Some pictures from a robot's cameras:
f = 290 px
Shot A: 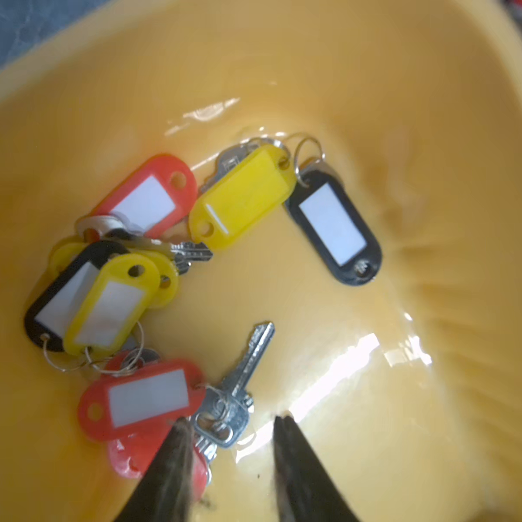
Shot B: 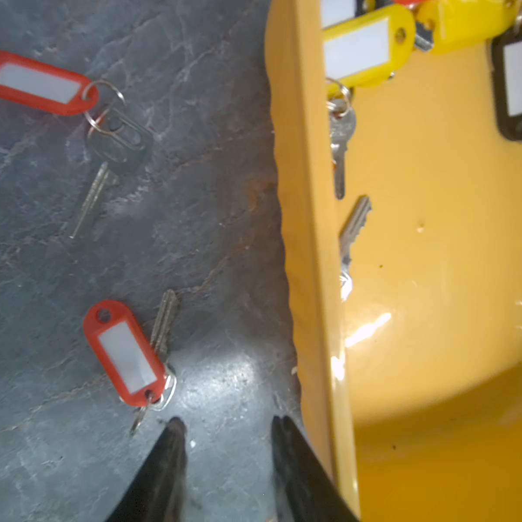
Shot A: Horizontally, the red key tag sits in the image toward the left.
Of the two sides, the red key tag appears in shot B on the left.
